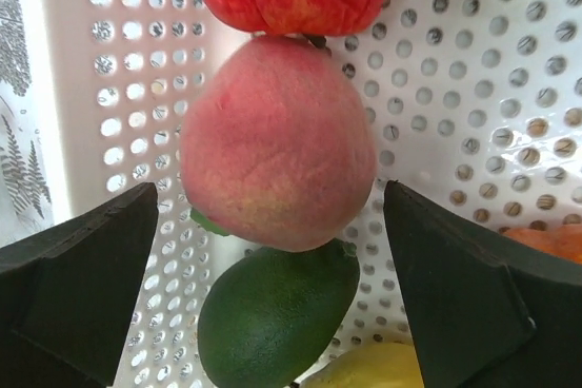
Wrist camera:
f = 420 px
Where should a robot be, left or right of the yellow fruit @ (380, 364), to pull it away from the side edge of the picture it's nearest?
left
Measuring the gap starting at the yellow fruit @ (380, 364) and ending at the gripper, which direction would the ruler point, from the camera's view, left or right?
left
